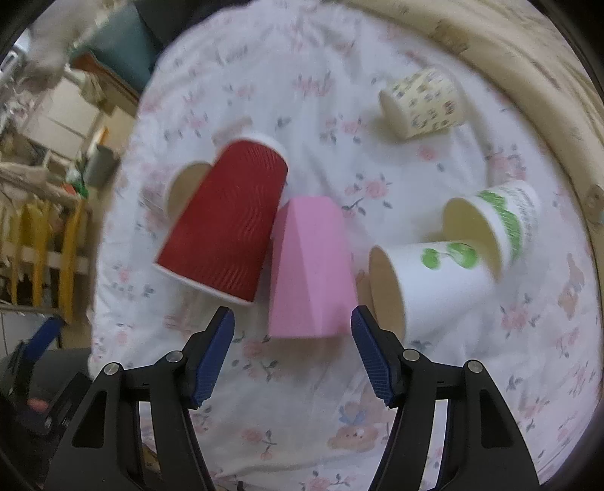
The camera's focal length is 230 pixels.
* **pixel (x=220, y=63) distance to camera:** 28.2 centimeters.
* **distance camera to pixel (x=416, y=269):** 12.0 centimeters.
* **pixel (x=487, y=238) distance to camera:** 11.1 centimeters.
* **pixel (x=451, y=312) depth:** 11.7 centimeters.
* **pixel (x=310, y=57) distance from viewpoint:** 24.1 centimeters.
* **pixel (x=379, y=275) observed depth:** 15.3 centimeters.
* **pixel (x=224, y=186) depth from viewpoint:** 15.6 centimeters.
